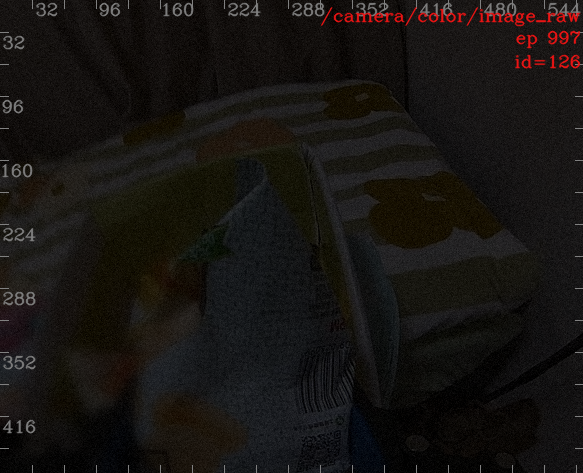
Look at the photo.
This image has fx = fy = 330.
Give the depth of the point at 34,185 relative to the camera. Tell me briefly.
1121 mm from the camera.
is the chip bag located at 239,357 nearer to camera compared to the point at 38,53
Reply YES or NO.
YES
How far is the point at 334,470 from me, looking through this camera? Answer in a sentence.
The point at 334,470 sits about 82 mm away.
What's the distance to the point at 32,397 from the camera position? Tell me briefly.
Around 174 mm.
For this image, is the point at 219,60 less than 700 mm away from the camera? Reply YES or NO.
NO
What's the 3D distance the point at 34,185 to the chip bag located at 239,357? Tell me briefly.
Looks like 1539 mm.
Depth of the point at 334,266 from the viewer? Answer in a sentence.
That's 246 mm.
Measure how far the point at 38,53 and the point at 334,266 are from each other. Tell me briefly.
approx 1548 mm
